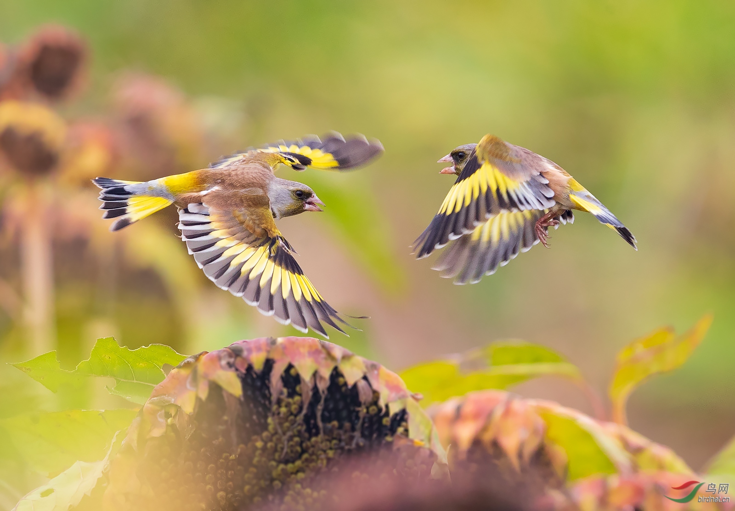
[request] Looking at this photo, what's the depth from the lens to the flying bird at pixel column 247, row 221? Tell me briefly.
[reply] Estimated at 0.628 meters.
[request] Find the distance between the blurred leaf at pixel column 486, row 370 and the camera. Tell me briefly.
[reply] Approximately 0.861 meters.
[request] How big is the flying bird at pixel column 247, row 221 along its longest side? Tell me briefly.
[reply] Roughly 0.130 meters at its longest.
